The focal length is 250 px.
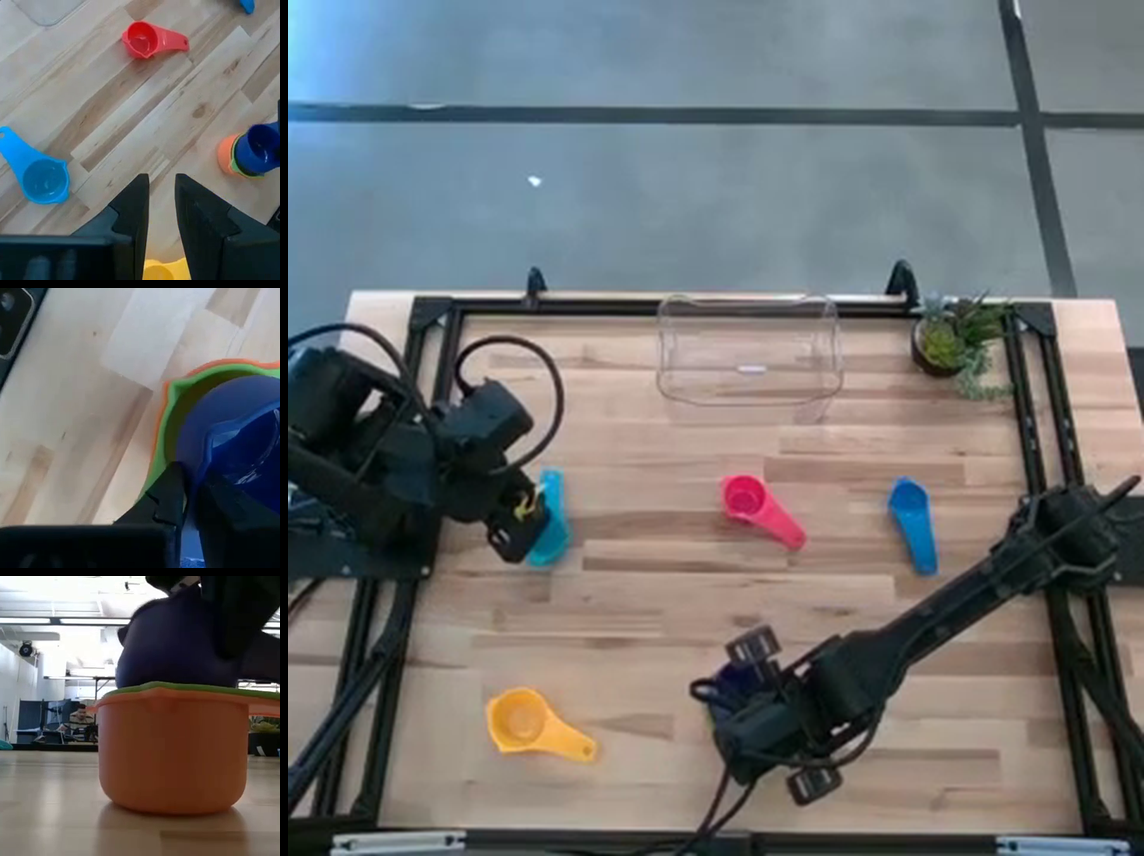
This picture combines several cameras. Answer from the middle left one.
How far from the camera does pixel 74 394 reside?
0.18m

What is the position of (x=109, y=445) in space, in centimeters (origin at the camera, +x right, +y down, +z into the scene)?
(-2.1, 1.2, 18.3)

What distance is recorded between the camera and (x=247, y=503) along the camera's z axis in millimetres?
65

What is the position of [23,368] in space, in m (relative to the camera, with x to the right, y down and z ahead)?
(-0.079, -0.041, 0.181)

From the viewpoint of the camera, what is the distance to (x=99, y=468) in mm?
185

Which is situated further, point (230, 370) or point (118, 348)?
point (118, 348)

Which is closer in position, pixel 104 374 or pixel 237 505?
pixel 237 505

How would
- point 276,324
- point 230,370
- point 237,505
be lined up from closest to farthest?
point 237,505 < point 230,370 < point 276,324

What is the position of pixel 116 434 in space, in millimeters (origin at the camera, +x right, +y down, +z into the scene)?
(-16, 5, 183)

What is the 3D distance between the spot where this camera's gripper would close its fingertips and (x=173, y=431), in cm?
2.6

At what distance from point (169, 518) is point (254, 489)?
91mm

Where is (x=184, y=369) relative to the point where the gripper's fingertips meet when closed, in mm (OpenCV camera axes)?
(11, -61, 72)

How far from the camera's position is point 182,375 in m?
0.18

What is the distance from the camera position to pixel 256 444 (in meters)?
0.13

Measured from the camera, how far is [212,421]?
0.301 ft

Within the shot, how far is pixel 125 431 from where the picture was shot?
0.18 m

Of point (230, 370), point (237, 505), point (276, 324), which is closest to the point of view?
point (237, 505)

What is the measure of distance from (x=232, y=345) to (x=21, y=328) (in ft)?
0.47

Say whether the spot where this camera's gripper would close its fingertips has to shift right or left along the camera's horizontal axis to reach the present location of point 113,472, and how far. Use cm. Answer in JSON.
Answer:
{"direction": "left", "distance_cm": 4.0}

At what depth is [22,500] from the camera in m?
0.19

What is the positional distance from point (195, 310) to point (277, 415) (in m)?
0.10

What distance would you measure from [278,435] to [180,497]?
3.38 inches

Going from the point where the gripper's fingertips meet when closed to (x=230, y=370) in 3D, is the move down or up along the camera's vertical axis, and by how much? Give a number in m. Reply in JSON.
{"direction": "up", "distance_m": 0.049}

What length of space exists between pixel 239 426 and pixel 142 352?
4.63 inches

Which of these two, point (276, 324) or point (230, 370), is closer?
point (230, 370)

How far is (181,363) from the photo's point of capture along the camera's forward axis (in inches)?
7.08

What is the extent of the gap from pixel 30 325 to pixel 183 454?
0.14 m
